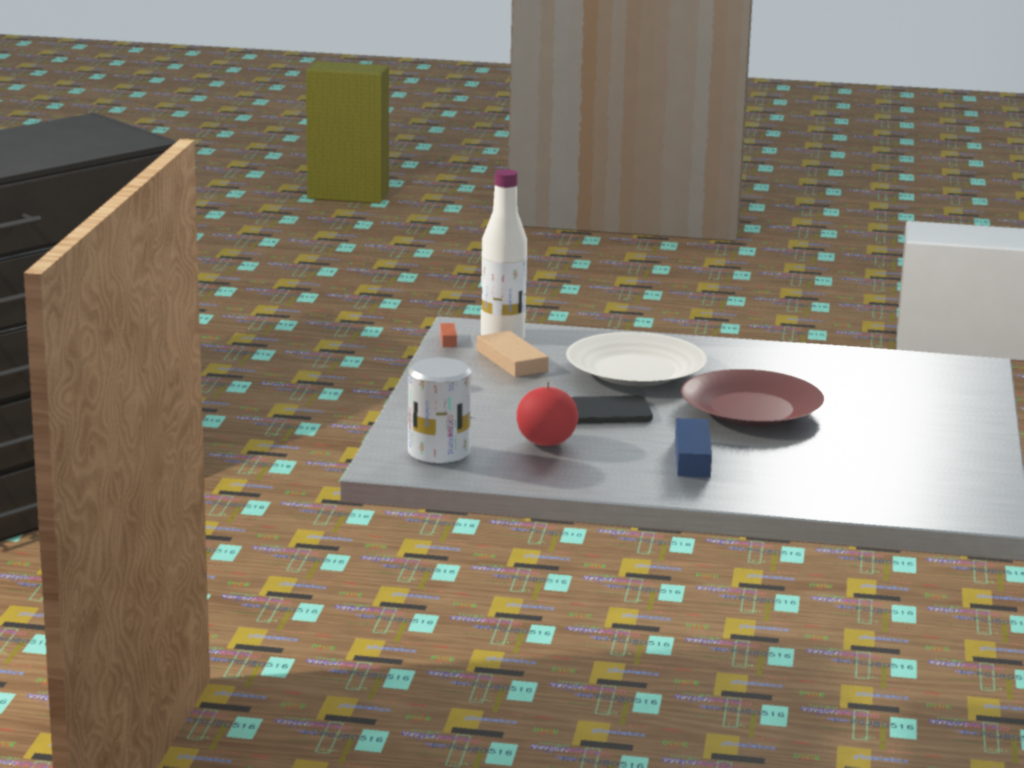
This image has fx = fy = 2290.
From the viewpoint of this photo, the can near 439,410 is 2.67 metres away.
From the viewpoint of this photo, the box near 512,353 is 2.99 metres away.
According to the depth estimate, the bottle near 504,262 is 3.05 metres from the camera.
